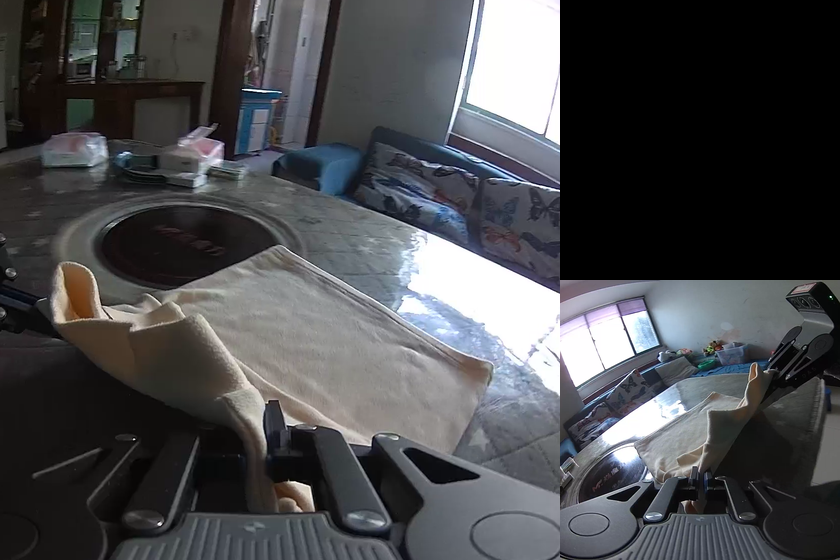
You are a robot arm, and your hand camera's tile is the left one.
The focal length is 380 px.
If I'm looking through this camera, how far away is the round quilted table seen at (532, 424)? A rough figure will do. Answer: Roughly 0.28 metres.
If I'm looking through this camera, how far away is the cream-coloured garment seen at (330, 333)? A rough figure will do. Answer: Roughly 0.33 metres.
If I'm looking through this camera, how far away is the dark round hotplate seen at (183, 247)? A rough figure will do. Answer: Roughly 0.44 metres.
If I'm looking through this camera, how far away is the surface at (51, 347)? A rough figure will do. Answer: Roughly 0.26 metres.
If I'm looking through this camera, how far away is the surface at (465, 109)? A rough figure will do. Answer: Roughly 2.23 metres.
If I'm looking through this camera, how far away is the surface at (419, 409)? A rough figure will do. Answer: Roughly 0.27 metres.
